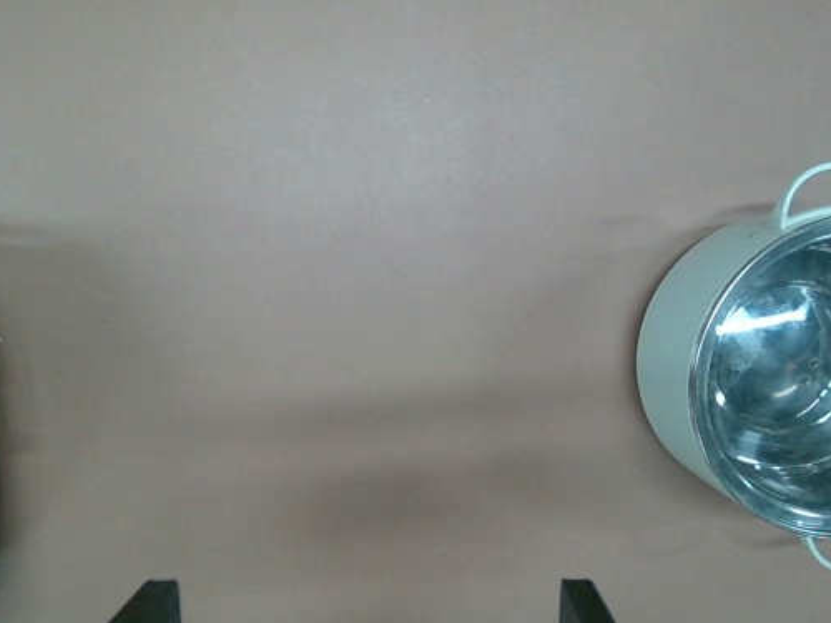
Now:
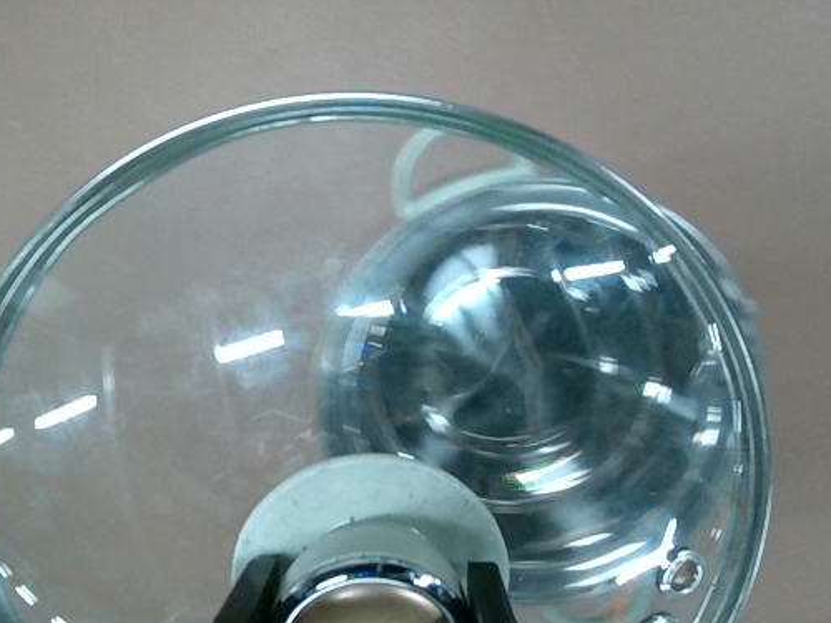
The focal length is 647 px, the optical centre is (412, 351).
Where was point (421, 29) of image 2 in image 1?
[760, 88]
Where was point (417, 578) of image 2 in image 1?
moved
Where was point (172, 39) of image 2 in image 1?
[568, 59]
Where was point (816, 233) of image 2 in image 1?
out of view
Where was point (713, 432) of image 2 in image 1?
out of view
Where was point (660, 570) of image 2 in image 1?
out of view
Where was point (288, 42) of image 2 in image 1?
[656, 79]
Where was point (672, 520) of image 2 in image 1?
out of view
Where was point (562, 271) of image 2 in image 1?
out of view
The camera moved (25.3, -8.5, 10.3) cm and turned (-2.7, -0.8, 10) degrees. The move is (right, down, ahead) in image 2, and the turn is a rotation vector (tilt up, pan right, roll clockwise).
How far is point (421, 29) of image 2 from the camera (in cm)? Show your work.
Match in image 1: (760, 88)
Lens distortion: small
Without the rotation = (760, 88) rotated by (2.7, 0.8, -10) degrees = (724, -10)
Shift in x = 724 - 421 = 303 px
Pixels from centre = 724 - 412 = 312 px
Depth = (focal length * move right - pixels from centre * move ahead) / shift = (647 * 25.3 - 312 * 10.3) / 303 = (16369.1 - 3213.6) / 303 = 13155.5 / 303 = 43.4 cm
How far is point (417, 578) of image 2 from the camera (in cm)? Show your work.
Match in image 1: it moved, so can't triangulate
Estimated depth ≈ 13.7 cm
